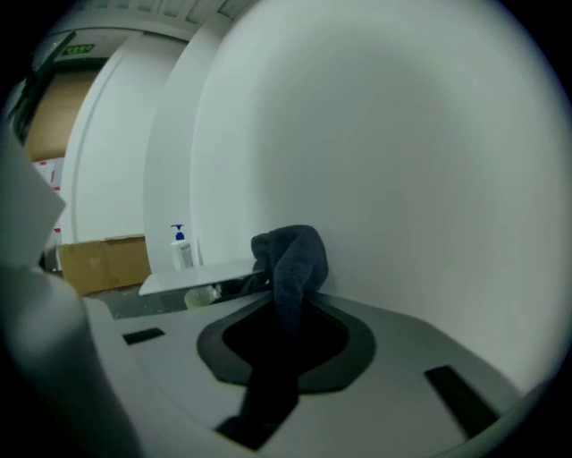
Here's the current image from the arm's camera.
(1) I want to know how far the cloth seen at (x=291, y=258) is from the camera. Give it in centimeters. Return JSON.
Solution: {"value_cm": 10}
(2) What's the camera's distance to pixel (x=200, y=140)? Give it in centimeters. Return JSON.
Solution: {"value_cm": 39}
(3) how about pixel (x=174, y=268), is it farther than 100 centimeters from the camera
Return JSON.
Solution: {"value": false}
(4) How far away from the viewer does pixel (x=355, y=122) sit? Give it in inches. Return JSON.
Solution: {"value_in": 3}
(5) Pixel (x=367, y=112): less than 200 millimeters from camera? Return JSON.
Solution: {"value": true}
